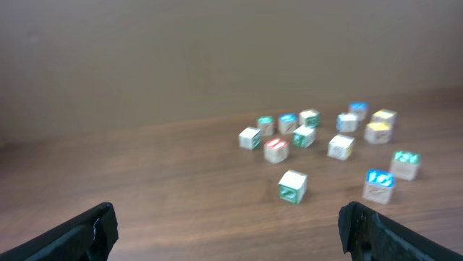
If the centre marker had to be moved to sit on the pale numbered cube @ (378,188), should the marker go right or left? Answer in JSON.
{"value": "right"}
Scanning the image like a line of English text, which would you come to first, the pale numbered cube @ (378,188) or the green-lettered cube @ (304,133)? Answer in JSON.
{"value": "the green-lettered cube"}
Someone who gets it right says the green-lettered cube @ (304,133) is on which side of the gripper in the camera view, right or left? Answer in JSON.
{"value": "right"}
